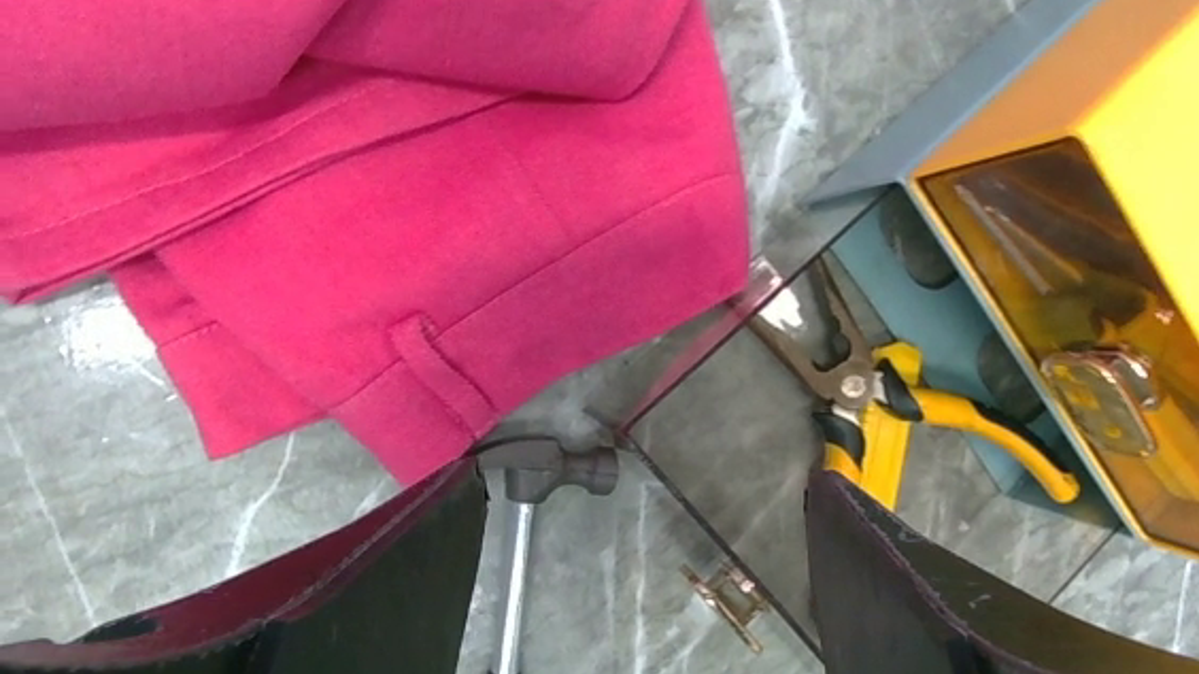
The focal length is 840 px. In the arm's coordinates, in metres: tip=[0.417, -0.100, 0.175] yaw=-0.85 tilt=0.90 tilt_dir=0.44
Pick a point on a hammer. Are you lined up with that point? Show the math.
Hammer: pixel (536, 464)
Spot straight below the gripper: (520, 421)
Error right in the image: about 0.004 m
Error up in the image: about -0.014 m
Image right, in the arm's axes = (cos(yaw), sin(yaw)) = (cos(-0.85), sin(-0.85)) = (0.660, -0.751)
Image up, in the arm's axes = (-sin(yaw), cos(yaw)) = (0.751, 0.660)
Move = error right * image right + error up * image up = 0.004 * (0.660, -0.751) + (-0.014) * (0.751, 0.660) = (-0.008, -0.012) m
Target = tip + move = (0.417, -0.100) + (-0.008, -0.012) = (0.409, -0.112) m
Distance to move = sqrt((-0.008)^2 + (-0.012)^2) = 0.014 m
Lined up (within 0.02 m)? 0.014 < 0.02, so yes
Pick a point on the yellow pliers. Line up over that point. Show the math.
Yellow pliers: pixel (872, 392)
Spot straight below the gripper: (520, 421)
Error right in the image: about 0.128 m
Error up in the image: about 0.011 m
Image right, in the arm's axes = (cos(yaw), sin(yaw)) = (cos(-0.85), sin(-0.85)) = (0.660, -0.751)
Image up, in the arm's axes = (-sin(yaw), cos(yaw)) = (0.751, 0.660)
Move = error right * image right + error up * image up = 0.128 * (0.660, -0.751) + 0.011 * (0.751, 0.660) = (0.093, -0.089) m
Target = tip + move = (0.417, -0.100) + (0.093, -0.089) = (0.510, -0.189) m
Distance to move = sqrt(0.093^2 + (-0.089)^2) = 0.129 m
Lined up before the move (within 0.02 m)? 0.129 >= 0.02, so no
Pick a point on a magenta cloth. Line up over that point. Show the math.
Magenta cloth: pixel (385, 137)
Spot straight below the gripper: (520, 421)
Error right in the image: about -0.046 m
Error up in the image: about 0.091 m
Image right, in the arm's axes = (cos(yaw), sin(yaw)) = (cos(-0.85), sin(-0.85)) = (0.660, -0.751)
Image up, in the arm's axes = (-sin(yaw), cos(yaw)) = (0.751, 0.660)
Move = error right * image right + error up * image up = -0.046 * (0.660, -0.751) + 0.091 * (0.751, 0.660) = (0.038, 0.095) m
Target = tip + move = (0.417, -0.100) + (0.038, 0.095) = (0.455, -0.005) m
Distance to move = sqrt(0.038^2 + 0.095^2) = 0.102 m
Lined up before the move (within 0.02 m)? 0.102 >= 0.02, so no
